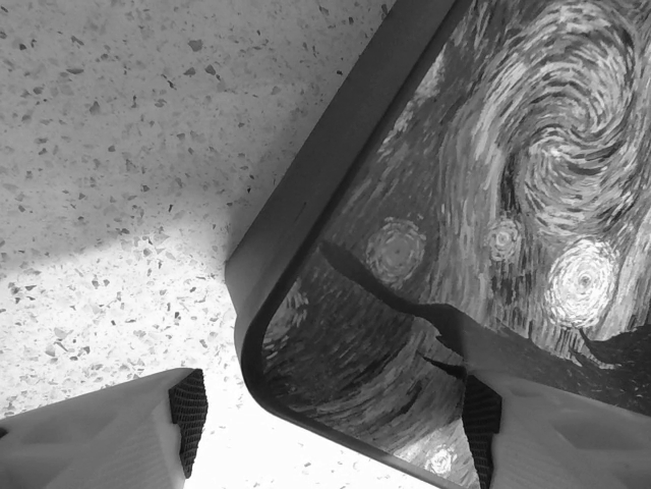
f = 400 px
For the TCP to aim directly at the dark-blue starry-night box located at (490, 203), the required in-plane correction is 3.4 centimeters to the right and 4.2 centimeters up.
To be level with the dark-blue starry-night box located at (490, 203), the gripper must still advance 1.3 centimeters.
